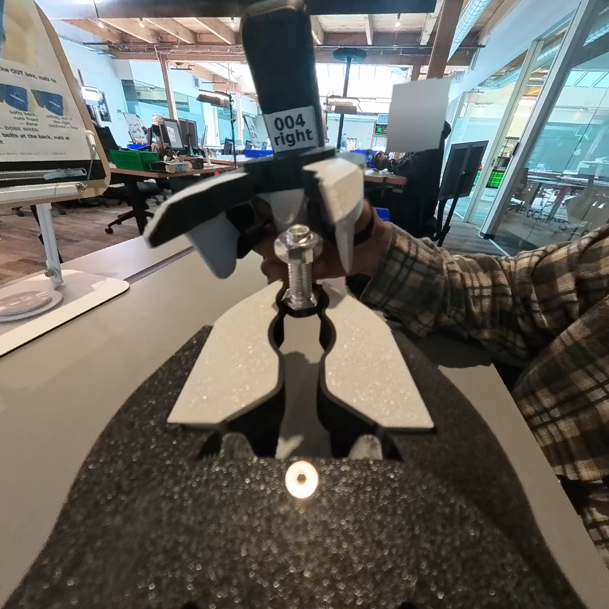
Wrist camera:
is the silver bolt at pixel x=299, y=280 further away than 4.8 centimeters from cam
Yes.
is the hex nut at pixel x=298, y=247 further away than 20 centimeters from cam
No.
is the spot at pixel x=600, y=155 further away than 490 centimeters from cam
No.
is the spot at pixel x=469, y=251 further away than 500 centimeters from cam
No.
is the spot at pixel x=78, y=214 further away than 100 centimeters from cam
Yes.
